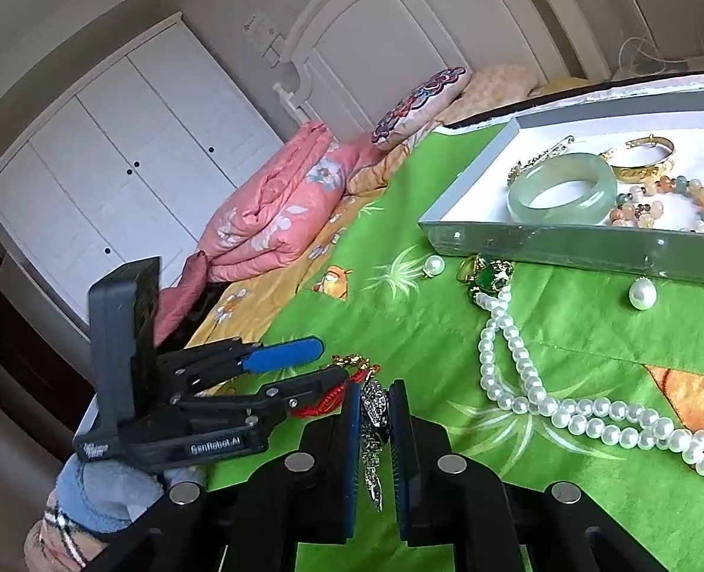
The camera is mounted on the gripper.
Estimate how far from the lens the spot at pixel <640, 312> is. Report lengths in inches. 5.0
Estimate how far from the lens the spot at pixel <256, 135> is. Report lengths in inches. 87.1
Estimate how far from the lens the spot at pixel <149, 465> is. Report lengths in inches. 6.2
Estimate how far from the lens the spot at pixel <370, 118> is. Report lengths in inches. 61.1
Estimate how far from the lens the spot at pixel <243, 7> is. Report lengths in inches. 57.7
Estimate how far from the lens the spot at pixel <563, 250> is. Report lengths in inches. 6.7
